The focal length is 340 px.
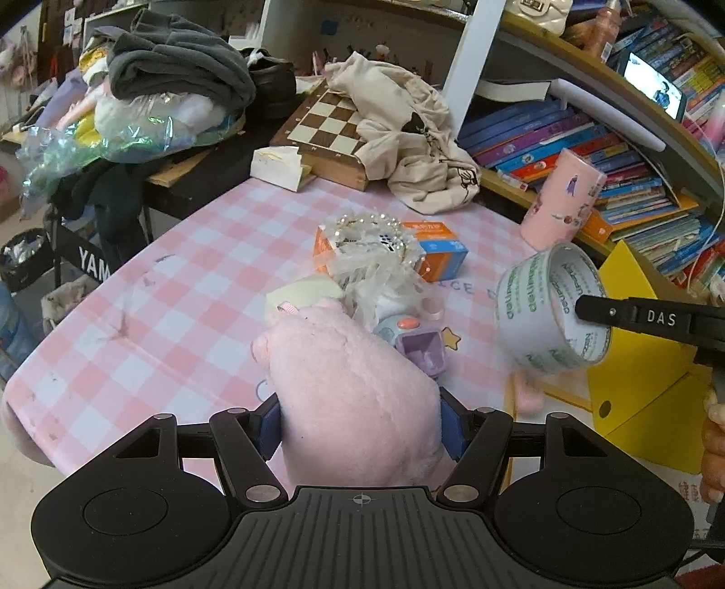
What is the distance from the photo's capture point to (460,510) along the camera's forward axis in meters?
0.056

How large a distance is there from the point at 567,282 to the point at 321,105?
0.438m

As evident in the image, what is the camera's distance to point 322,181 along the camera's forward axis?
1.487 ft

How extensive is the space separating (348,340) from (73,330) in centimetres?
24.5

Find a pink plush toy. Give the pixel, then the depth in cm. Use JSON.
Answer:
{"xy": [358, 403], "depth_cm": 11.9}

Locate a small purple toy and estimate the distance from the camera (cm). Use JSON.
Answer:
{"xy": [419, 347], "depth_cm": 24.1}

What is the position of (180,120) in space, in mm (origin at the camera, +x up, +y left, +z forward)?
(235, 224, 320)

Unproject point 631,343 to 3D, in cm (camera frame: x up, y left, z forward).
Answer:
(-2.9, -26.5, 25.7)

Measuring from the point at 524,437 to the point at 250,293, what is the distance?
25.1 centimetres

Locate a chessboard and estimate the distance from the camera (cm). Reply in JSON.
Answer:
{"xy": [326, 123], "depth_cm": 44.1}

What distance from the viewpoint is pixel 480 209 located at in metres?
0.530

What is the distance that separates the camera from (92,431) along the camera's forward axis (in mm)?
164

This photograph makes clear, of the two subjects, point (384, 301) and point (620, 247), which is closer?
point (384, 301)

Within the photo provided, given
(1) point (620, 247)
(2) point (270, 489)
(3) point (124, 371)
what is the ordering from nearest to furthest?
(2) point (270, 489) < (3) point (124, 371) < (1) point (620, 247)

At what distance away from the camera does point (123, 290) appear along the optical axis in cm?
24.7

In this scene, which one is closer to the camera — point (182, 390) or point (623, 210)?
point (182, 390)

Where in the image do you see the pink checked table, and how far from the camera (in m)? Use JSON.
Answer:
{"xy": [190, 290], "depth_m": 0.268}

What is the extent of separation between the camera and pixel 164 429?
0.079m

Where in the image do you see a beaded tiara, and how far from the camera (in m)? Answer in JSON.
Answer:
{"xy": [367, 240], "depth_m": 0.289}

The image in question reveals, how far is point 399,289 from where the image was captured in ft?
0.906

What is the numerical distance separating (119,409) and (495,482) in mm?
231

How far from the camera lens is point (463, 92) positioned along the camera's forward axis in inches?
16.99
